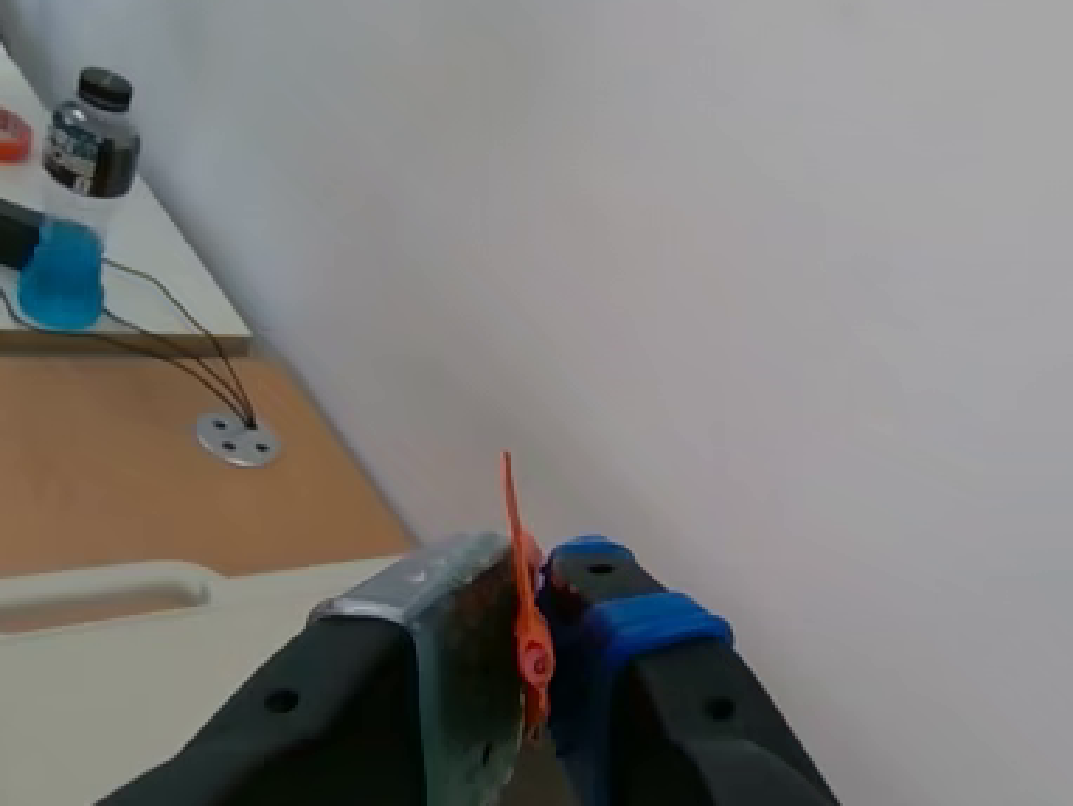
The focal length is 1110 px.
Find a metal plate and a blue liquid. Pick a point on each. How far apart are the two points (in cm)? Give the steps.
Metal plate: at (240, 445), depth ≈ 98.9 cm
Blue liquid: at (57, 285), depth ≈ 95.3 cm
Gap in the image plane ≈ 20.3 cm
Depth gap = 98.9 - 95.3 = 3.6 cm
Distance = √(gap in the image plane² + depth gap²) = √(20.3² + 3.6²) = 20.6 cm
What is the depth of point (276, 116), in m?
1.041
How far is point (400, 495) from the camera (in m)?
1.013
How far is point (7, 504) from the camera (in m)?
0.827
